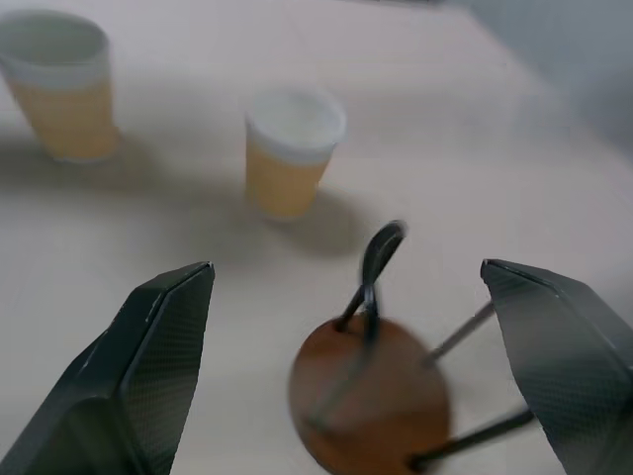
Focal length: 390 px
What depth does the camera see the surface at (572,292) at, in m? 0.074 m
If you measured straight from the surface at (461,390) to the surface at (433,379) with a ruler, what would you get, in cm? 1.9 cm
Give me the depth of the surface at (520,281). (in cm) 8.5 cm
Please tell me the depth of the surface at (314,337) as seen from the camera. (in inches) 10.0 in
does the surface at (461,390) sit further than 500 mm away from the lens no
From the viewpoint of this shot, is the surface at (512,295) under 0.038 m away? no
